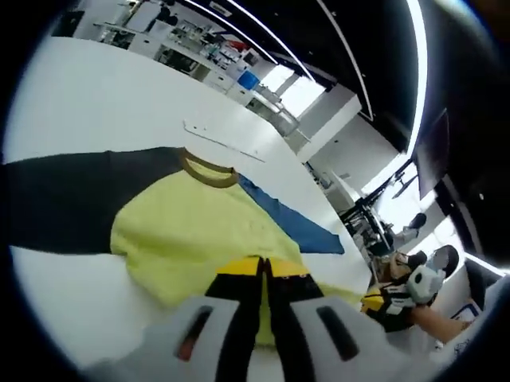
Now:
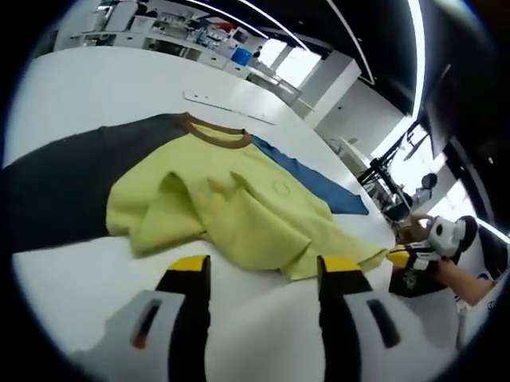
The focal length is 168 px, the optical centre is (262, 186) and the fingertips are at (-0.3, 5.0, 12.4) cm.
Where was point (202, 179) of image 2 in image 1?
[190, 215]
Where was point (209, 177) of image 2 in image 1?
[197, 214]
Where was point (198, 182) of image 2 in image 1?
[187, 218]
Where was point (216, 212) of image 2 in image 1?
[200, 248]
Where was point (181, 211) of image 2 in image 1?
[170, 244]
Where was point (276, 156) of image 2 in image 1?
[258, 196]
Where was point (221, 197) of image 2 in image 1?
[204, 234]
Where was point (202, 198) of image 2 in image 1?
[189, 233]
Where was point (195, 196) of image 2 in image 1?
[183, 231]
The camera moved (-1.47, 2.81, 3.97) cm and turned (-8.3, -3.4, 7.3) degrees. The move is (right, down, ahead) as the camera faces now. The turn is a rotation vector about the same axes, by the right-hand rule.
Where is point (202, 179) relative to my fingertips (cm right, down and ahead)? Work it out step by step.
Same point in image 1: (190, 215)
Lens distortion: too large to triangulate
Depth ≈ 13.9 cm
Right of the camera ≈ -5.2 cm
Down from the camera ≈ -0.6 cm
Offset = (right, down, depth) - fingertips = (-5.2, -0.6, 13.9) - (-0.3, 5.0, 12.4) = (-4.9, -5.6, 1.5) cm
Between the fingers? no
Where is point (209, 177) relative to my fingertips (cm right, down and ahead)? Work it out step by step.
Same point in image 1: (197, 214)
Lens distortion: too large to triangulate
Depth ≈ 14.7 cm
Right of the camera = (x - centre x) * depth / focal length = (209 - 262) * 14.7 / 168 = -4.6 cm
Down from the camera = (y - centre y) * depth / focal length = (177 - 186) * 14.7 / 168 = -0.8 cm
Offset = (right, down, depth) - fingertips = (-4.6, -0.8, 14.7) - (-0.3, 5.0, 12.4) = (-4.3, -5.8, 2.3) cm
Between the fingers? no
